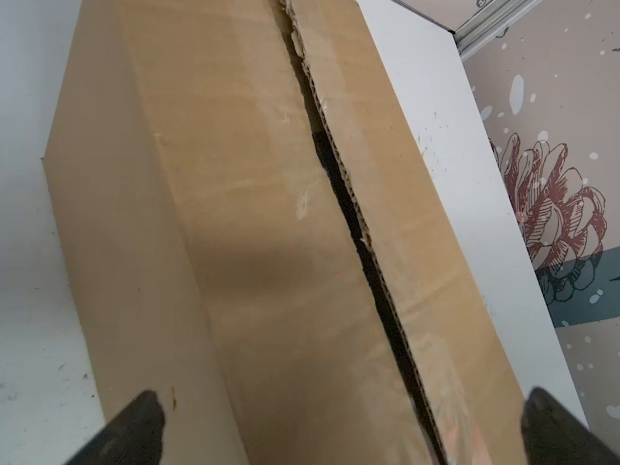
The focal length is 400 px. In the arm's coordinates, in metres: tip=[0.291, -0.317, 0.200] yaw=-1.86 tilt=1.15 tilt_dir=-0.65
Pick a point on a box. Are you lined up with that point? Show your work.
Box: pixel (274, 287)
Spot straight below the gripper: (279, 413)
Gap right in the picture ≈ -0.005 m
Gap up in the picture ≈ 0.032 m
Picture right, in the arm's axes = (cos(yaw), sin(yaw)) = (cos(-1.86), sin(-1.86)) = (-0.285, -0.958)
Picture up, in the arm's axes = (-sin(yaw), cos(yaw)) = (0.958, -0.285)
Move = gap right × picture right + gap up × picture up = -0.005 × (-0.285, -0.958) + 0.032 × (0.958, -0.285) = (0.032, -0.004) m
Target = tip + move = (0.291, -0.317) + (0.032, -0.004) = (0.323, -0.321) m
Distance to move = √(0.032² + (-0.004)²) = 0.032 m
Lined up (within 0.02 m)? 0.032 ≥ 0.02, so no
